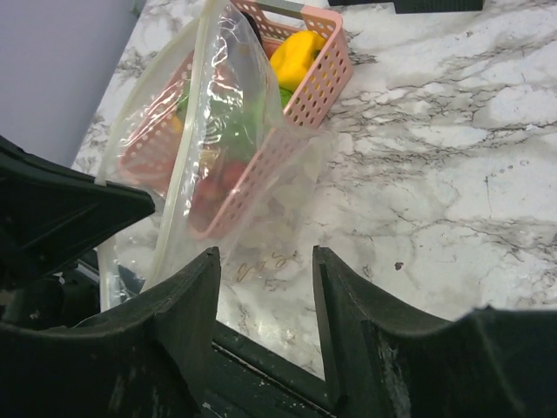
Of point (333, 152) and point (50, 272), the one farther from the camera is point (333, 152).
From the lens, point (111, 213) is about 22.3 centimeters away.
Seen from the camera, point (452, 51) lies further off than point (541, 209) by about 7.8 centimeters.
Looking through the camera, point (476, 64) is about 37.2 centimeters away.
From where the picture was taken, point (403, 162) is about 38.0 centimeters away.
